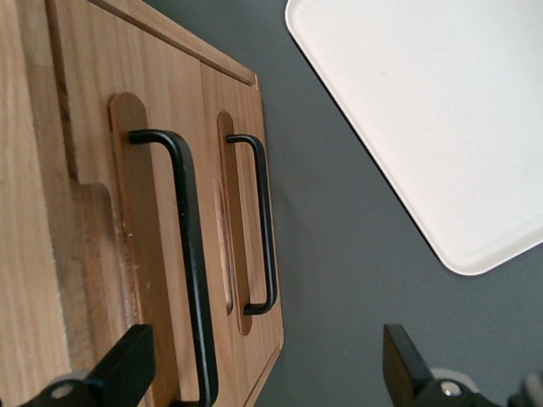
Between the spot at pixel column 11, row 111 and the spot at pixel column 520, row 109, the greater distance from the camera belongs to the spot at pixel column 520, row 109.
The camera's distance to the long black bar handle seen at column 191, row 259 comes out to 21 centimeters.
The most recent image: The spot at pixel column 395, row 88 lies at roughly 43 centimeters from the camera.
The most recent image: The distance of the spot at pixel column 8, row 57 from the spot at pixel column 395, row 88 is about 37 centimeters.
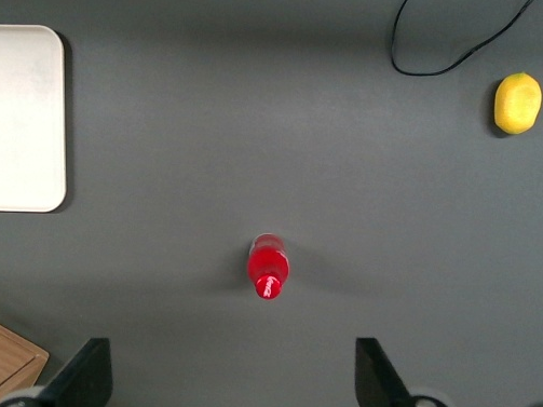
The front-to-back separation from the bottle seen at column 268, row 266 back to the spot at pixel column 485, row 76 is 13 centimeters.
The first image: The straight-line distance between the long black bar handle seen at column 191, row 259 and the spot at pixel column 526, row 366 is 43 centimeters.
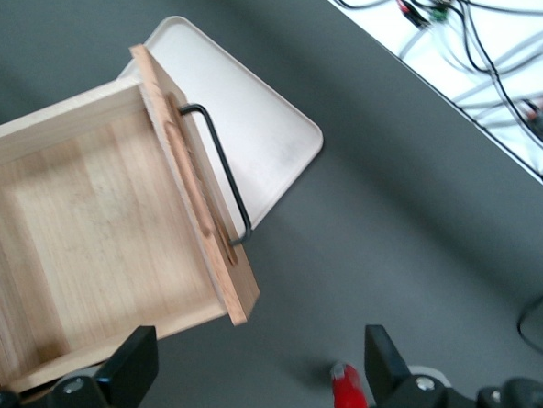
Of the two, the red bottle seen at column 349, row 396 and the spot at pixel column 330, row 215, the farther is the spot at pixel column 330, row 215.
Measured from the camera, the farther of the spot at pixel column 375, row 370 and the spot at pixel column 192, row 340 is the spot at pixel column 192, row 340.
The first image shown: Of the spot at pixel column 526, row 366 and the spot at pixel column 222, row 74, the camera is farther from the spot at pixel column 526, row 366.
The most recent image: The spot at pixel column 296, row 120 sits 65 centimeters from the camera.
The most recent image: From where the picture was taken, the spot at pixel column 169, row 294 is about 45 centimeters away.
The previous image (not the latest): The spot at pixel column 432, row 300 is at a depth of 64 centimeters.
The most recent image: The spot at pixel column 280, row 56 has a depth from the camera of 65 centimeters.
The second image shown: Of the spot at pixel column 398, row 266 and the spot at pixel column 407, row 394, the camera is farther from the spot at pixel column 398, row 266.
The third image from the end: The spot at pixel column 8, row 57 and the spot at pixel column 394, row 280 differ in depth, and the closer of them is the spot at pixel column 8, row 57.
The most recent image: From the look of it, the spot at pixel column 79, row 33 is 69 centimeters from the camera.
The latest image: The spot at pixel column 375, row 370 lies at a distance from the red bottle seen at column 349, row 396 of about 47 centimeters.
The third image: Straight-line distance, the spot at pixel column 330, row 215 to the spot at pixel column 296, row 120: 18 centimeters.
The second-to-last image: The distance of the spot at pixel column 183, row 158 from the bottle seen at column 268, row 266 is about 23 centimeters.
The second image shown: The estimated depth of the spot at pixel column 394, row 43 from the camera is 60 centimeters.
